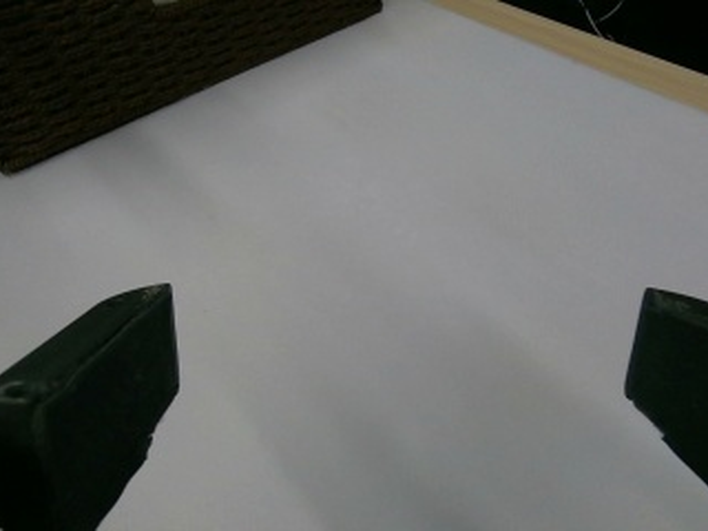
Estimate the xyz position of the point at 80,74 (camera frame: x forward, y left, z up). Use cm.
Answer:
(33.9, 19.4, 13.6)

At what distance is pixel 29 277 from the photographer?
0.287 metres

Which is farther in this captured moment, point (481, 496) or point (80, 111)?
point (80, 111)

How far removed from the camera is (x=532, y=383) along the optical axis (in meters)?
0.231

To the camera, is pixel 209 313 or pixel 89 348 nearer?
pixel 89 348

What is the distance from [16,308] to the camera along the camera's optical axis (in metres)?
0.273

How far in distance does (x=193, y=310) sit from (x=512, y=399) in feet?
0.565

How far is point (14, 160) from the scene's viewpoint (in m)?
0.344

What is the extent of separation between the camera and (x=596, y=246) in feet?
0.930

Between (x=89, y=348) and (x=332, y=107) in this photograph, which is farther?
(x=332, y=107)

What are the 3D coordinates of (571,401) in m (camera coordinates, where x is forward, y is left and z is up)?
(0.225, -0.102, -0.064)

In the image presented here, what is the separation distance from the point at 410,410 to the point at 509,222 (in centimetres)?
13.9

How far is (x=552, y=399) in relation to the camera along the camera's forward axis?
226 mm

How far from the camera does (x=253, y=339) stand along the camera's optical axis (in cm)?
25.3

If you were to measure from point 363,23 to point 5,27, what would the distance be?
308 mm

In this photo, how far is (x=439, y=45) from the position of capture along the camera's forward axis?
17.65 inches

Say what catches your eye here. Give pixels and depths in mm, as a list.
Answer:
- basket [109, 54]: 344 mm

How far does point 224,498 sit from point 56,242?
0.203 metres
